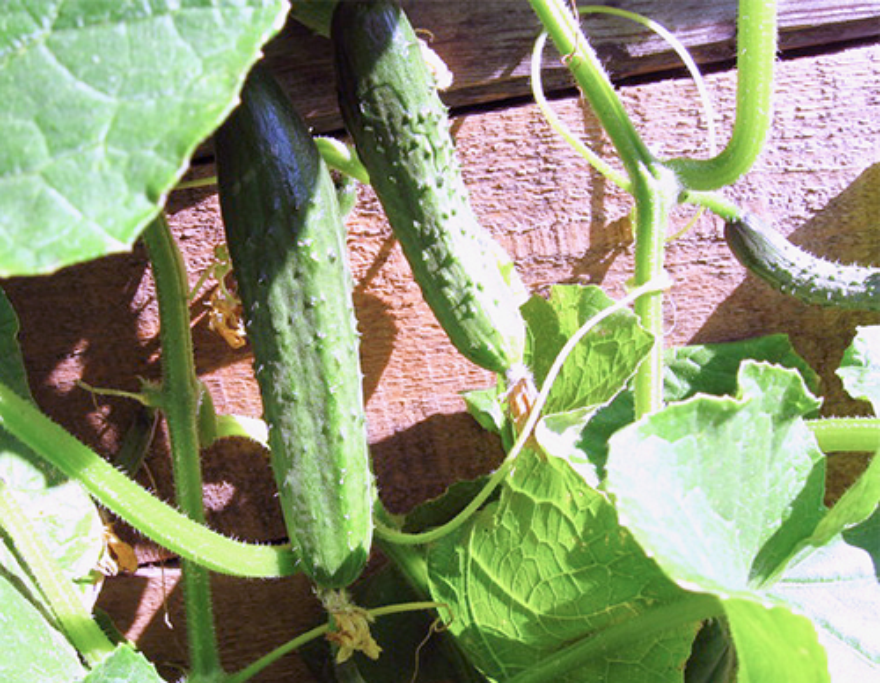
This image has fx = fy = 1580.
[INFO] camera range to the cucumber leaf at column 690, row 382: 0.470 metres
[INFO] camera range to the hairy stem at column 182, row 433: 0.436 metres
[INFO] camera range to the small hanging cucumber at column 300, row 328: 0.387 metres
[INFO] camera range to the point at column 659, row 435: 0.351 metres
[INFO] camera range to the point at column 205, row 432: 0.448 metres
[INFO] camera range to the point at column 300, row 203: 0.385 metres
